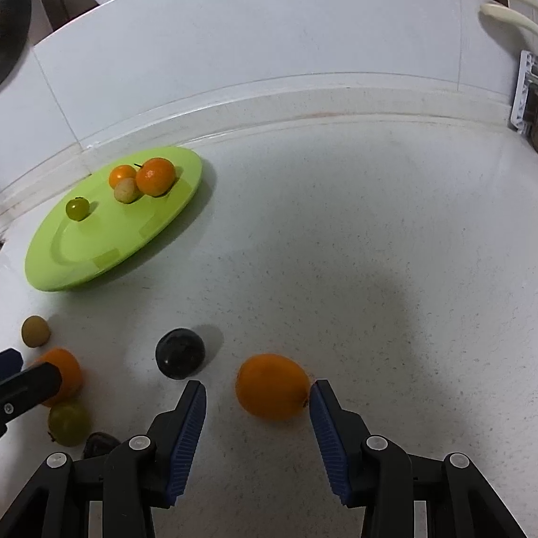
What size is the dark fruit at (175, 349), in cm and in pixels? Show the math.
True span ≈ 2.5 cm
Edge pixels: (163, 337), (196, 370)
Apparent span = √((196 - 163)² + (370 - 337)²) = 47 px
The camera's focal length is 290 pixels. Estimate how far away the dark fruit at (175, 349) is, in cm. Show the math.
Distance = focal length × true span / apparent span = 290 × 2.5 / 47 = 15.4 cm
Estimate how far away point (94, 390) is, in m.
0.166
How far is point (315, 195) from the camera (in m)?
0.229
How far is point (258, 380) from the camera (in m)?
0.126
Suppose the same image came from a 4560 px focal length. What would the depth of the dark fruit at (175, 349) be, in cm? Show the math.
Distance = focal length × true span / apparent span = 4560 × 2.5 / 47 = 242.6 cm
